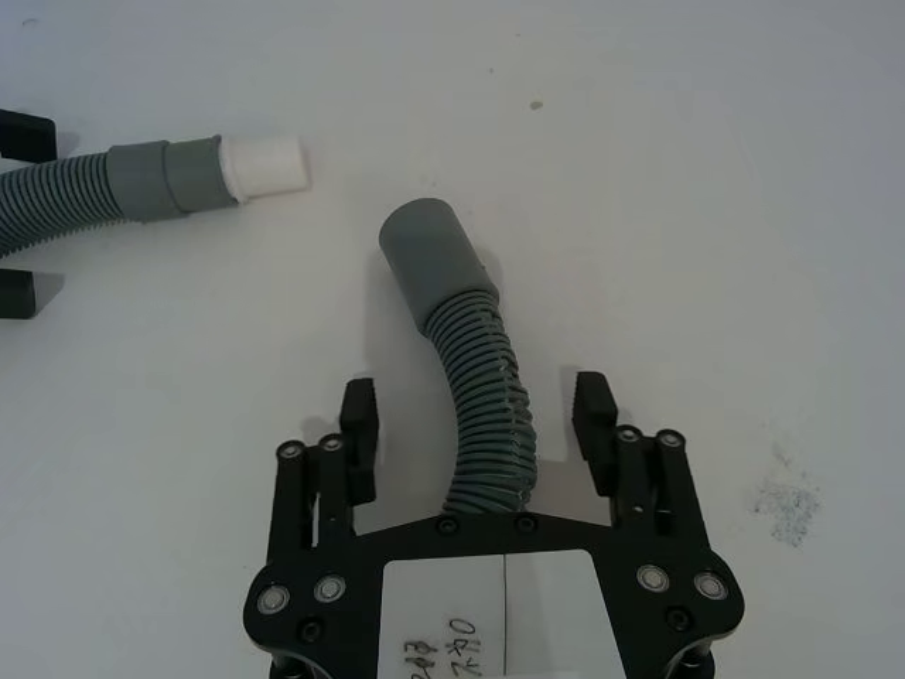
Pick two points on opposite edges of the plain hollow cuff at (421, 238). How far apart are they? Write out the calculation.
Physical span ≈ 3.3 cm
Endpoints: (405, 205), (451, 296)
Span in pixels = sqrt((451 - 405)^2 + (296 - 205)^2) = 102 px
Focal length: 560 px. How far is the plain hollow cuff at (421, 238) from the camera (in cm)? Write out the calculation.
Distance from the camera = focal length * physical span / span in pixels = 560 * 3.3 / 102 = 18.1 cm
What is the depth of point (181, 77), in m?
0.232
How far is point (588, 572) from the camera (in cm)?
10.5
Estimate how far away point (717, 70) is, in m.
0.225
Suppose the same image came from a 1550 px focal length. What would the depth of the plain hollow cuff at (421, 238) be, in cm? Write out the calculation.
Distance from the camera = focal length * physical span / span in pixels = 1550 * 3.3 / 102 = 50.1 cm
